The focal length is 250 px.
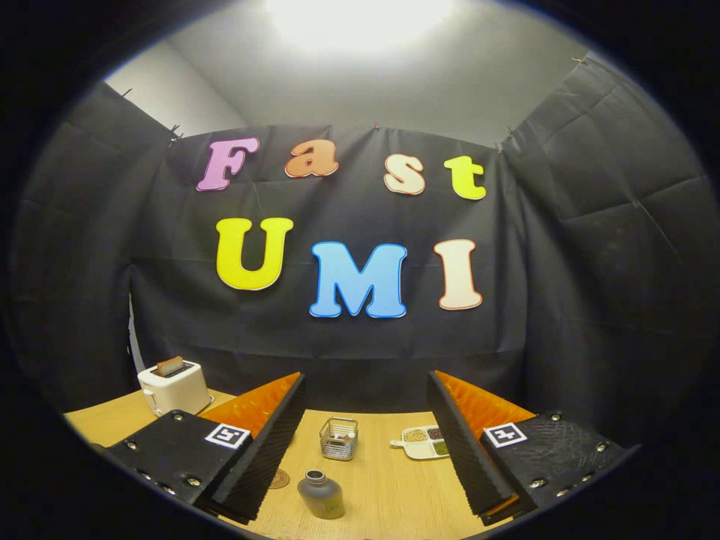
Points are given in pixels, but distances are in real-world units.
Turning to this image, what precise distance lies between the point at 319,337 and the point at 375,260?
348 millimetres

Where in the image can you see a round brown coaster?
(278,479)

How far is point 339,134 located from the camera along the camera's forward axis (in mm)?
930

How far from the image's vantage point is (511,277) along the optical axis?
2.650 feet

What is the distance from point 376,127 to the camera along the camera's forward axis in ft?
3.125

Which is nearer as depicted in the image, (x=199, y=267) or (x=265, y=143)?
(x=199, y=267)

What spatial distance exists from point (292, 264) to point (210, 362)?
0.529 metres

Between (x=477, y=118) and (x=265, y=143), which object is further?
(x=477, y=118)

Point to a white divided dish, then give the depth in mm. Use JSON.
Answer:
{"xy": [427, 442], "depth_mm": 436}

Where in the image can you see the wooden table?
[394,487]

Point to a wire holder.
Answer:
[340, 437]

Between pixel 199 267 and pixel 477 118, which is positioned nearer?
pixel 199 267

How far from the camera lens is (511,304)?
78.2 cm

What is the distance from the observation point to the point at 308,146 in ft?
3.008

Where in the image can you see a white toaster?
(175,386)

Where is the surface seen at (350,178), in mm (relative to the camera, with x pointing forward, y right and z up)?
(885, -39, 401)

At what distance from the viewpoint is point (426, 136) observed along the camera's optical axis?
970 mm

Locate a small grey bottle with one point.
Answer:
[322, 494]

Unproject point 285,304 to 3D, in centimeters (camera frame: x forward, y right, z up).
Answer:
(78.1, -24.8, -13.0)

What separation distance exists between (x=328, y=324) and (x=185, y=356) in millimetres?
606

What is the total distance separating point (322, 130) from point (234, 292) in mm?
860

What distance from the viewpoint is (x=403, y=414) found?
0.616 metres

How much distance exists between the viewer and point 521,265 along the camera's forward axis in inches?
31.90
